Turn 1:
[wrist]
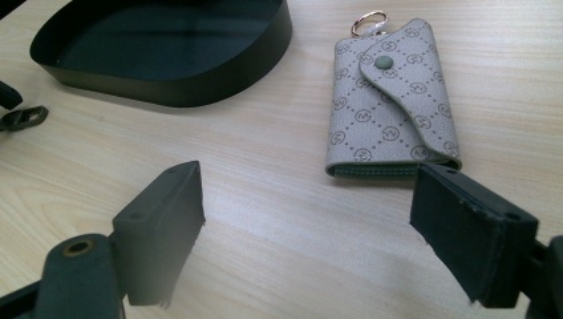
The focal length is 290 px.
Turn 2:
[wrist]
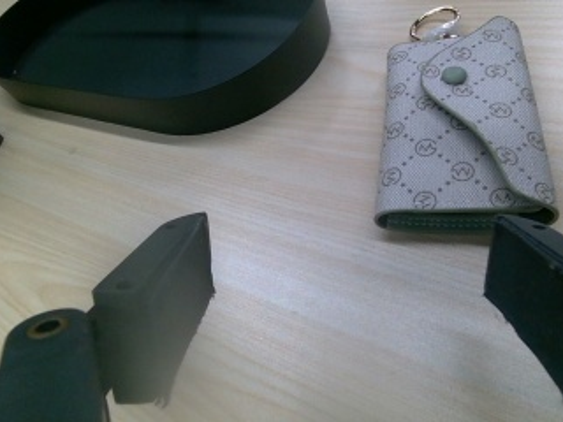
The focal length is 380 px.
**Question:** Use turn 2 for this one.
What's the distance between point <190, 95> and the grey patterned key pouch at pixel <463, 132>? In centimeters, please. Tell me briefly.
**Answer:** About 13.7 cm apart.

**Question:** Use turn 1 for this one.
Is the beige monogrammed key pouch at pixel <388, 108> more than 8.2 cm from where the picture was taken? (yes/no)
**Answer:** yes

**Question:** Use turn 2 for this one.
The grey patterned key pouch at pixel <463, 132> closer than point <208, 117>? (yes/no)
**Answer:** yes

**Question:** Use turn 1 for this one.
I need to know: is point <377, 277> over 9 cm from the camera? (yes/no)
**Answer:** yes

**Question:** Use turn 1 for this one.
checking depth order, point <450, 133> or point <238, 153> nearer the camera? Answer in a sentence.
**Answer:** That's point <450, 133>.

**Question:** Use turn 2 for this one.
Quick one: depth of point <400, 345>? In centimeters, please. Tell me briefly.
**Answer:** Maybe 13.5 cm.

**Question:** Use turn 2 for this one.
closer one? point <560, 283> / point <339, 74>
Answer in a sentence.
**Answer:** The closer one is point <560, 283>.

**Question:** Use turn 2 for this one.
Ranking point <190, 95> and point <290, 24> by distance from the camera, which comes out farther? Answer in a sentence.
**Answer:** Point <290, 24> is farther.

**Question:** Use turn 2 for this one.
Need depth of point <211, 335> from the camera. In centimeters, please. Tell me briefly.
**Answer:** Looks like 16.1 cm.

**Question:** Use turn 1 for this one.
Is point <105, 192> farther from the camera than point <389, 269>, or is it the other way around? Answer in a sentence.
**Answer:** It's point <105, 192>.

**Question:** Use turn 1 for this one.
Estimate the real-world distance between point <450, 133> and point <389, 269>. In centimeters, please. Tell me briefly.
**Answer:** 7.1 cm or so.

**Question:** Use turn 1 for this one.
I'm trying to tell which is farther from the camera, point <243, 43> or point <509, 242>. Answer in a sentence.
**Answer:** It's point <243, 43>.

